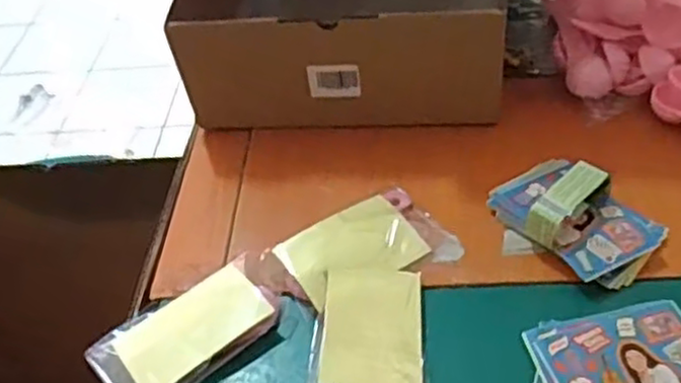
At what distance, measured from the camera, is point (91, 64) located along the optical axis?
2202 millimetres

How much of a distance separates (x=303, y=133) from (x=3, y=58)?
2.04 m

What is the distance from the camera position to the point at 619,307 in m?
0.44

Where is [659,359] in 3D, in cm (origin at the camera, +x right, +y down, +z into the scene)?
(18.1, 9.5, 41.1)

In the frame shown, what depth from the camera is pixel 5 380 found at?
934 mm

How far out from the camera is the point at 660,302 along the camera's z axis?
0.44m

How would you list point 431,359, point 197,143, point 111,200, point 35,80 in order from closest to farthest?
1. point 431,359
2. point 197,143
3. point 111,200
4. point 35,80

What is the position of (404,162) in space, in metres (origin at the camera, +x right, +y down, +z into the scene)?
(0.051, -0.023, 0.569)

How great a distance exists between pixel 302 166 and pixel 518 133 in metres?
0.17

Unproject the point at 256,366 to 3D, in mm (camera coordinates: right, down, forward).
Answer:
(-52, 108, 447)

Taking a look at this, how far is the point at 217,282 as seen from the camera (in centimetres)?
48.3

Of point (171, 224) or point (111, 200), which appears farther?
point (111, 200)

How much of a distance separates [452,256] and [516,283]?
45 mm

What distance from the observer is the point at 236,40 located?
1.812 feet

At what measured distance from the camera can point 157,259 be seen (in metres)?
0.53

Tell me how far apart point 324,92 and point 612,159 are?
8.92 inches

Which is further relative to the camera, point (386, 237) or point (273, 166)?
point (273, 166)

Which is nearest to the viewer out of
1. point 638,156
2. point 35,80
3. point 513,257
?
point 513,257

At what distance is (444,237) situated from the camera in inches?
19.67

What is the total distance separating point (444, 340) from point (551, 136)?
20.8 centimetres

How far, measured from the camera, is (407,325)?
44.2cm

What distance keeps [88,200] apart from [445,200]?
0.61 metres

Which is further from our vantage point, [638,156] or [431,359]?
[638,156]
